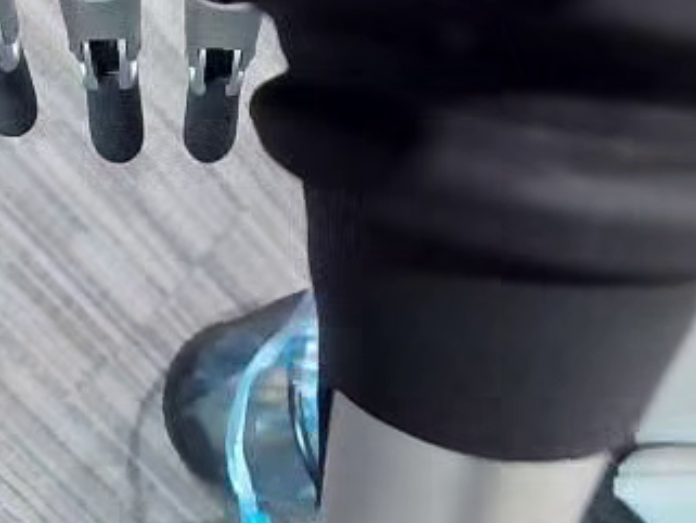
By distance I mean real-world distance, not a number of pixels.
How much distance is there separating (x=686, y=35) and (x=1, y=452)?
0.603m

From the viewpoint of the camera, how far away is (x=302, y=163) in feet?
0.200

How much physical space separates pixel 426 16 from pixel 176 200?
0.650m

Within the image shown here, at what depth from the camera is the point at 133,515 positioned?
0.591m

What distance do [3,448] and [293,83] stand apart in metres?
0.579

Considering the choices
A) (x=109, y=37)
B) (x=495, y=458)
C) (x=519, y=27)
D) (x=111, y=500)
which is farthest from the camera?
(x=111, y=500)

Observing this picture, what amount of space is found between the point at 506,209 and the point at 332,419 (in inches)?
1.42

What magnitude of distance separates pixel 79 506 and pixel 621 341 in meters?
0.603

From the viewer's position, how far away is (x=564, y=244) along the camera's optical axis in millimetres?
54

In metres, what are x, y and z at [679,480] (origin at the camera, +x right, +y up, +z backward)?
(0.348, -0.234, -0.778)

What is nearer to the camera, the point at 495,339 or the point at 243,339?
the point at 495,339

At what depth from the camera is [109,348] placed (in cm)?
60.1

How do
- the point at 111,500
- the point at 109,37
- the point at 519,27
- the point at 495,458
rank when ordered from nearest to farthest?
the point at 519,27
the point at 495,458
the point at 109,37
the point at 111,500

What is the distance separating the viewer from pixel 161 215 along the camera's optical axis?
2.155ft

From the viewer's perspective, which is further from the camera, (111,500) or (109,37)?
(111,500)

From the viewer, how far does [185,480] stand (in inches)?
24.74

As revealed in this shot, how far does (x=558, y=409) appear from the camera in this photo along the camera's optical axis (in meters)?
0.066

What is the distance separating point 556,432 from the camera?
0.223ft

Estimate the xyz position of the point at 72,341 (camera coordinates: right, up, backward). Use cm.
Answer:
(-25.6, -7.6, -57.8)

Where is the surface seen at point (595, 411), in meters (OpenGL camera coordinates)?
(0.023, -0.014, -0.067)

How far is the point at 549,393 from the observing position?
0.212 ft

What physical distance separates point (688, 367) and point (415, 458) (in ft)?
2.718
